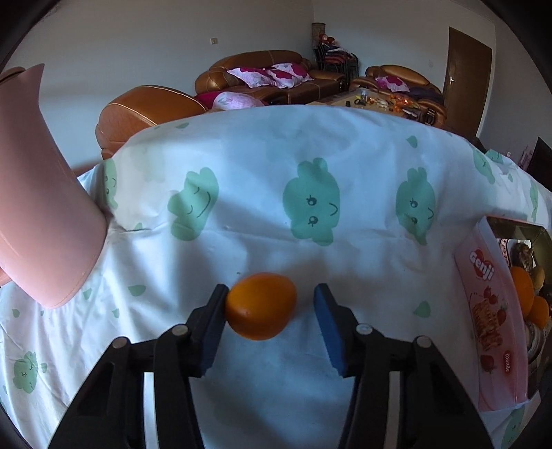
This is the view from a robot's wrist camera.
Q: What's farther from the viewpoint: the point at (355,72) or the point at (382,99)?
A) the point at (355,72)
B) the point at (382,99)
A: A
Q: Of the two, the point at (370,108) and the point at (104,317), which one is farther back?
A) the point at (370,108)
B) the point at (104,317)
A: A
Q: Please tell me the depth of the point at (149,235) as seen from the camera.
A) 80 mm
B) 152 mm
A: B
